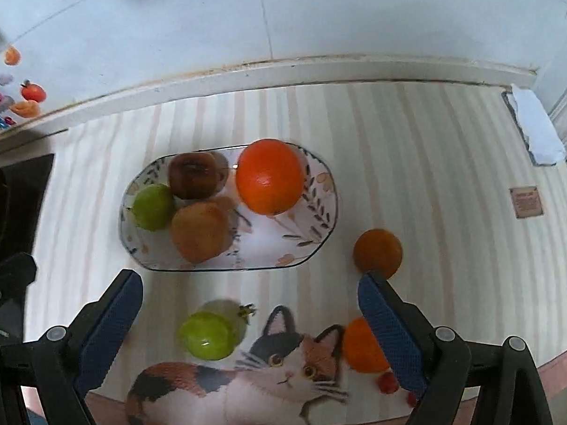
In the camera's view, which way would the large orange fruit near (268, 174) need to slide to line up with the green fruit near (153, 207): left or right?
left
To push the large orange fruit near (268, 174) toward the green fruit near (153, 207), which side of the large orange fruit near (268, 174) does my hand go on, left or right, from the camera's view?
right
